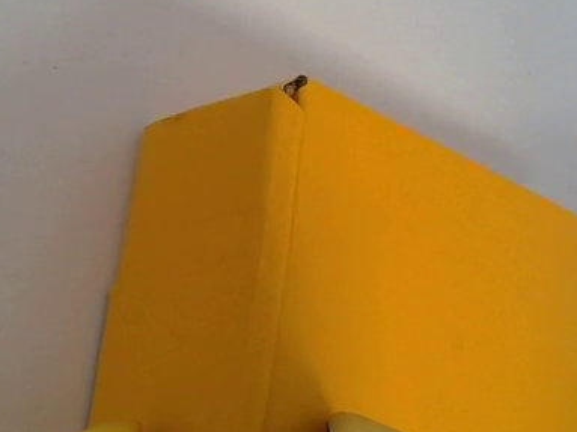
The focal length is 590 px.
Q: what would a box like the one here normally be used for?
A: it's normally used for holding or storing things.
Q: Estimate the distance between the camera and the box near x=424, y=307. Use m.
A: 0.117 m
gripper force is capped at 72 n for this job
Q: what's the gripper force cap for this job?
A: 72 n
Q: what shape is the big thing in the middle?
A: boxy, with flat sides
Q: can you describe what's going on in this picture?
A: a large yellow-orange object with flat sides, like a box or a binder, fills much of the view against a plain pale surface. there's a small dark bit sticking out at its top corner. parts of what look like gripper fingers show along the bottom edge.
